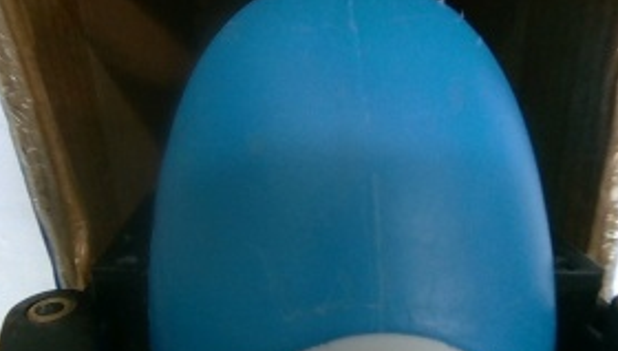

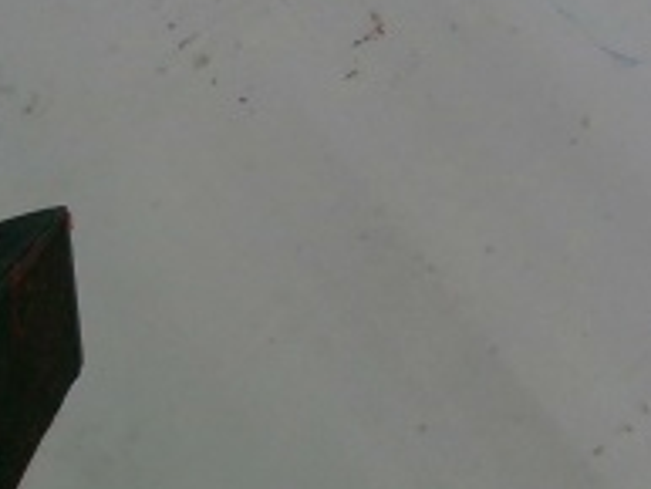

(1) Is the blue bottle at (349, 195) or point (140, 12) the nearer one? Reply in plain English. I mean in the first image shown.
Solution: the blue bottle at (349, 195)
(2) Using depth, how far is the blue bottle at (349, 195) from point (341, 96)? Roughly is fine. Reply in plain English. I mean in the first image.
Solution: ~15mm
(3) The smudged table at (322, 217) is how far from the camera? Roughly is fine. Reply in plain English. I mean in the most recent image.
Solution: Its depth is about 248mm.
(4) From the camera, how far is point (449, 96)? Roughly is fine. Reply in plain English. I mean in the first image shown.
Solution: 72mm.
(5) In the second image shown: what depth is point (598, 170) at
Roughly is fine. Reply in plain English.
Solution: Approximately 244mm.
